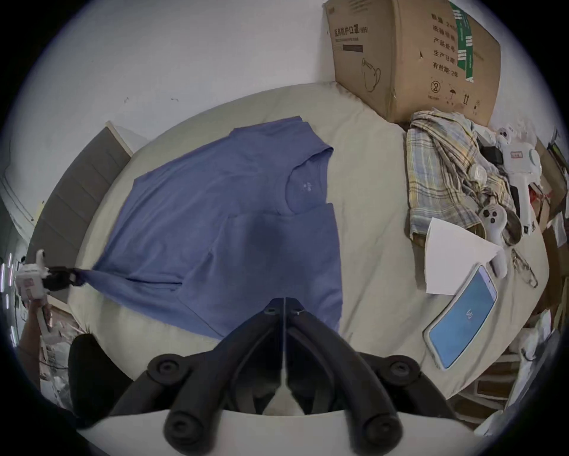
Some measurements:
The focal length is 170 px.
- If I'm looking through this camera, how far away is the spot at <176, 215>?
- roughly 29.7 cm
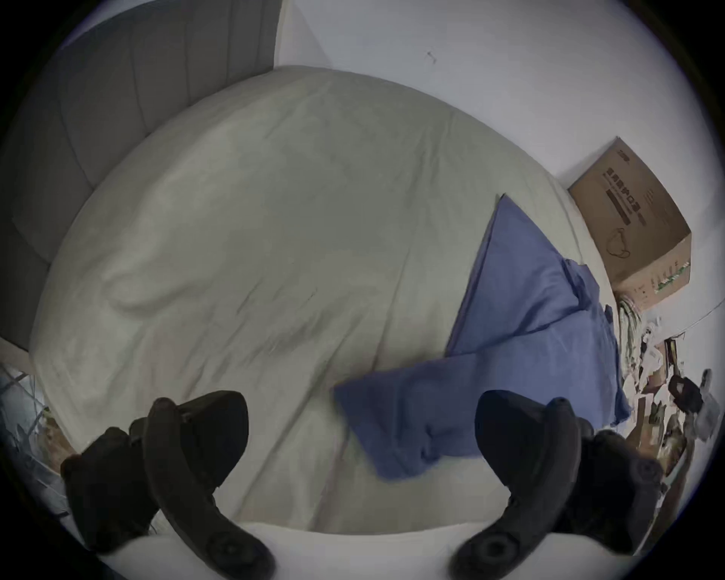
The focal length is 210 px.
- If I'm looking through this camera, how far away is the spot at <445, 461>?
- roughly 13.7 cm
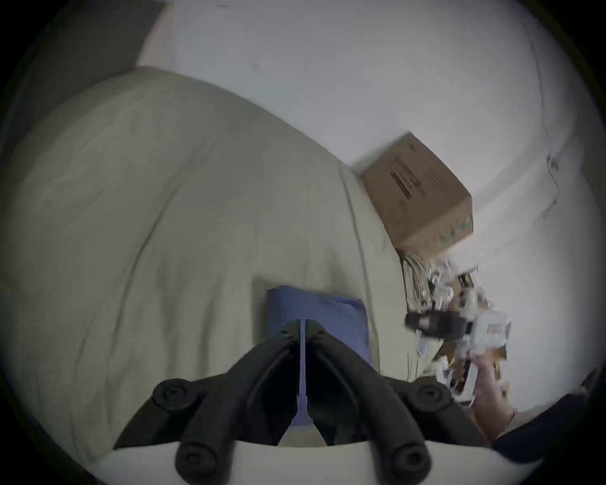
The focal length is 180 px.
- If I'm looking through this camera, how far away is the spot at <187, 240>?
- roughly 21.2 cm
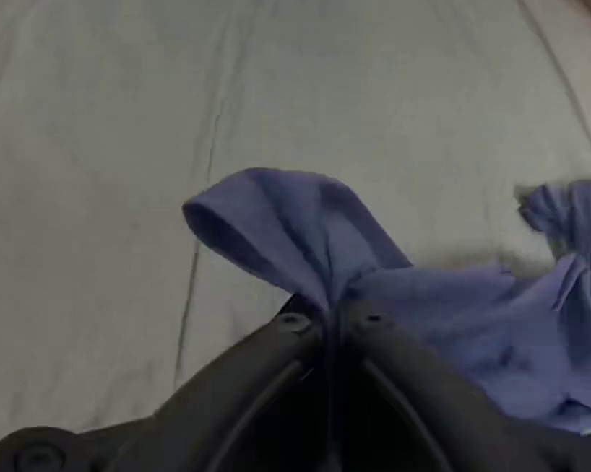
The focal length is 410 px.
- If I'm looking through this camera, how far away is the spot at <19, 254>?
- roughly 28.5 cm
